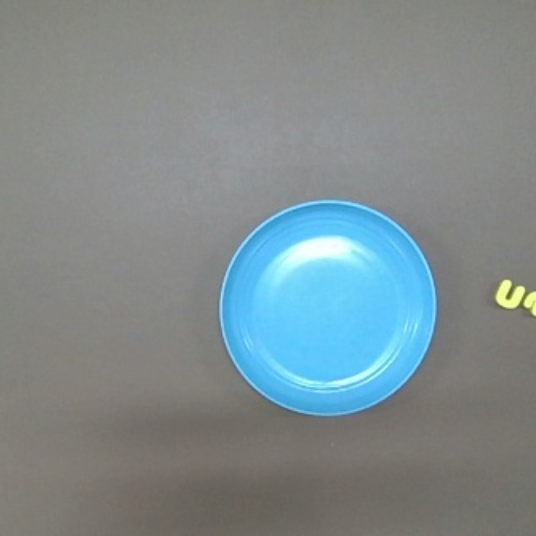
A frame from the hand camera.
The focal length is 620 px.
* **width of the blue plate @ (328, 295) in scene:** 19.6 cm
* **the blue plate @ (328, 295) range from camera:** 58.1 cm
